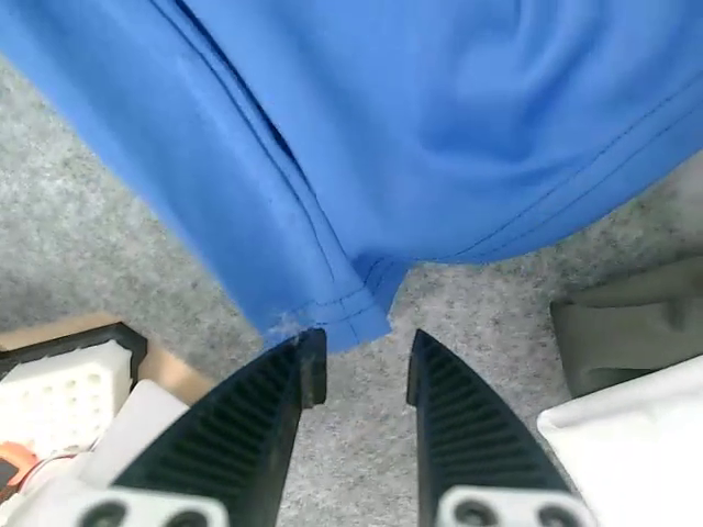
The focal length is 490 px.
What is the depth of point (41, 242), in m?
0.185
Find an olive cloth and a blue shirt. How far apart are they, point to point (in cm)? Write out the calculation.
Olive cloth: pixel (626, 331), depth ≈ 16.1 cm
Blue shirt: pixel (385, 132), depth ≈ 15.7 cm
Difference across the image ≈ 10.1 cm
Depth difference = 16.1 - 15.7 = 0.4 cm
Total distance = √(difference across the image² + depth difference²) = √(10.1² + 0.4²) = 10.1 cm
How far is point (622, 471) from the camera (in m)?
0.160
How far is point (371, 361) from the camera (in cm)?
20.4
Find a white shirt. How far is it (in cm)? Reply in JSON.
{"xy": [648, 440], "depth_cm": 15.5}
